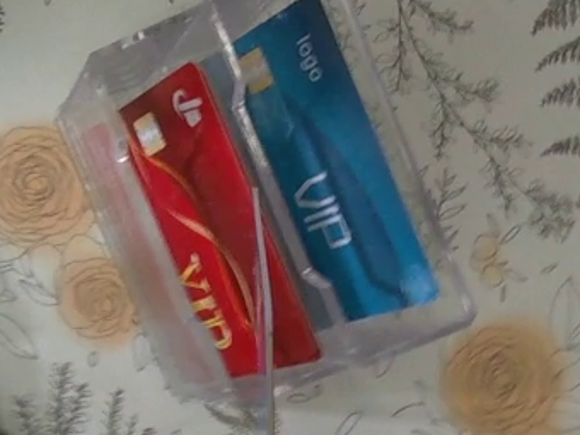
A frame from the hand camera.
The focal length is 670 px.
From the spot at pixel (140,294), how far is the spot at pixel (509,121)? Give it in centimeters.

14.2cm

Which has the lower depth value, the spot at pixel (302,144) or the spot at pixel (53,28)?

The spot at pixel (302,144)

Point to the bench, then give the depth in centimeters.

No bench in view, so I can't say.

